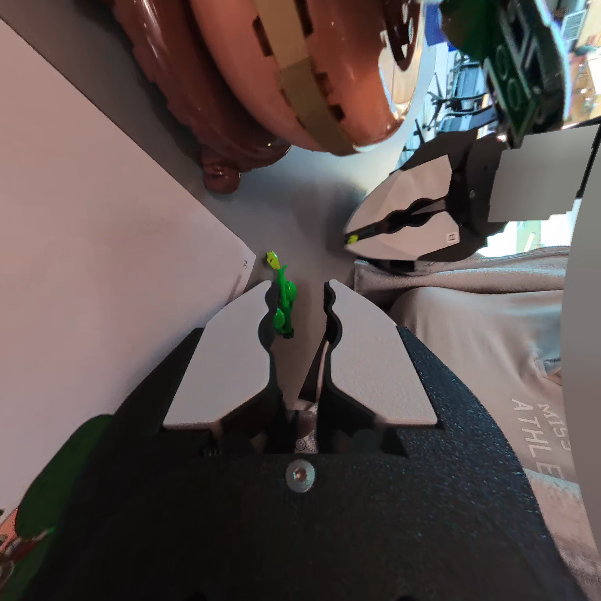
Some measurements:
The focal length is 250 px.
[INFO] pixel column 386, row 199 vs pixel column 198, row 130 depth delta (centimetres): 8.6
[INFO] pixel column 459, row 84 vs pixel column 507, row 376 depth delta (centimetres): 306.5
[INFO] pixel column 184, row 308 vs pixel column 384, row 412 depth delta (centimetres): 3.8
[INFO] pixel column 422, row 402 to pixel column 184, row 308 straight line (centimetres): 9.1
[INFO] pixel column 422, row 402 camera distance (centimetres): 6.7
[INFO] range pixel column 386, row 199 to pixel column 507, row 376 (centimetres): 21.3
